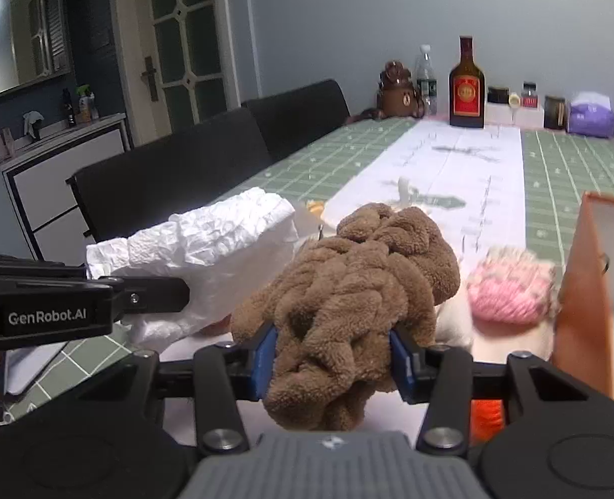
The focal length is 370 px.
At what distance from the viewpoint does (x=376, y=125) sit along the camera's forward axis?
0.981 meters

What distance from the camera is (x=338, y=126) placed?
1.029 meters

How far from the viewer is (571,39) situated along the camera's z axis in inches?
29.77

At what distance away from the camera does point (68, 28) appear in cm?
174.0

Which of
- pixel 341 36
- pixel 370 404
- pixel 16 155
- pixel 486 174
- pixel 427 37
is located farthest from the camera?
pixel 16 155

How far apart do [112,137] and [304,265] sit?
2021 millimetres

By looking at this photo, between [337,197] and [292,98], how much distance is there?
0.432m

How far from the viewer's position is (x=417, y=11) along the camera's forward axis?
950 mm

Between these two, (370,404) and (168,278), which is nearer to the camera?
(168,278)

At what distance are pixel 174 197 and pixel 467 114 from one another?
2.484ft

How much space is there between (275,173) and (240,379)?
655mm

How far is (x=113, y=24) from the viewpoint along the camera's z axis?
1519 mm

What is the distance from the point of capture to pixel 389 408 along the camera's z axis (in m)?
0.250

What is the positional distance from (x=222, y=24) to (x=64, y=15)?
1422 mm

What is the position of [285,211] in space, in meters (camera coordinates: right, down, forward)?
(-0.012, -0.021, 0.206)

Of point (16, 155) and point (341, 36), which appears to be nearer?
point (341, 36)

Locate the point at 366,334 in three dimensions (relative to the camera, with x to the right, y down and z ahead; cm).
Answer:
(2.0, 2.9, 12.5)

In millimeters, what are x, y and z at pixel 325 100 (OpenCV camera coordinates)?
(49, -421, 1009)

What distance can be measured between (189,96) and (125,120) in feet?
1.430

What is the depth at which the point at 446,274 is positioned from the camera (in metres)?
0.153

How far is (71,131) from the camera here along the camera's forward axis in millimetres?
1630

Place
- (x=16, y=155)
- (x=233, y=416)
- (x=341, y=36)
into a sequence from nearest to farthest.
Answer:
(x=233, y=416), (x=341, y=36), (x=16, y=155)

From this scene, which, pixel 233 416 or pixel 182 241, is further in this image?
pixel 182 241
